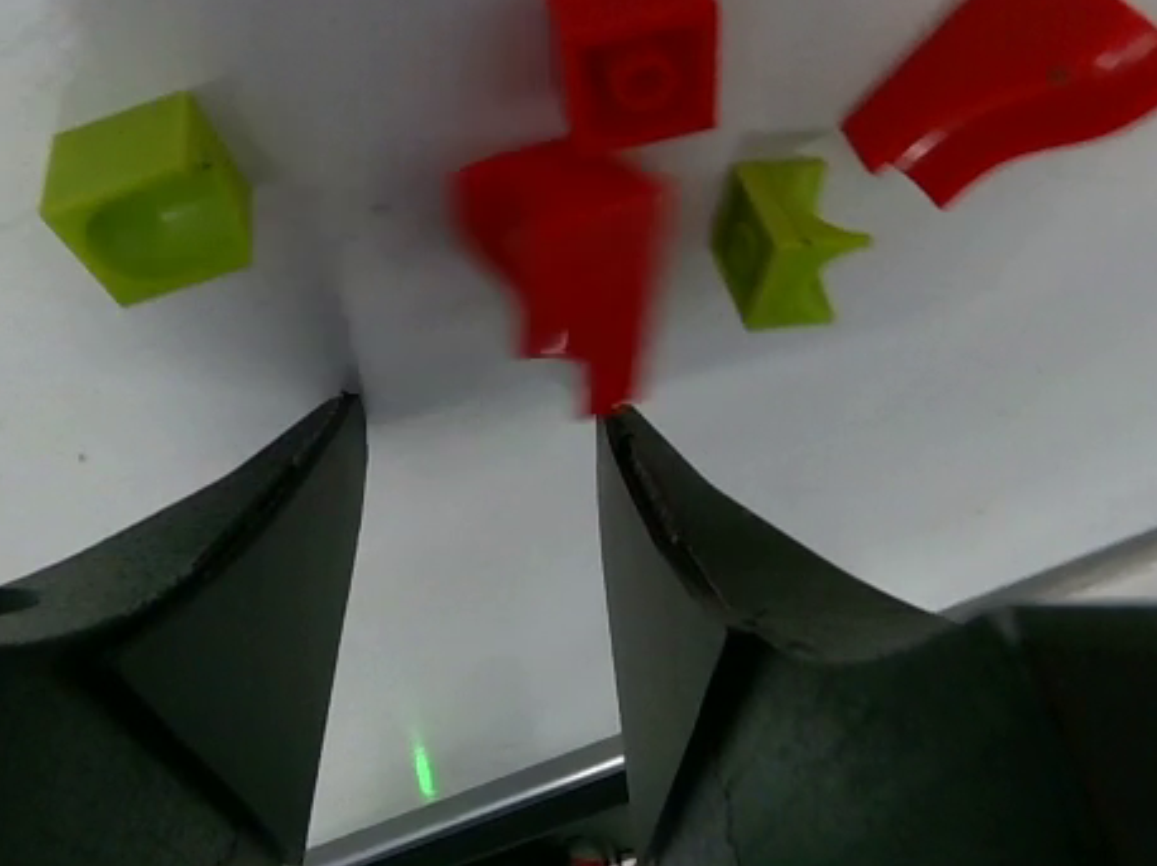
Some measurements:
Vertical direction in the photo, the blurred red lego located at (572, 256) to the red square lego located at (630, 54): up.
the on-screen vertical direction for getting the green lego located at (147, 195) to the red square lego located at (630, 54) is up
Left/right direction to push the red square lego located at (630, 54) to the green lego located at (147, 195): left.
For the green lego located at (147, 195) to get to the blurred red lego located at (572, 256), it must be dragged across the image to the right.
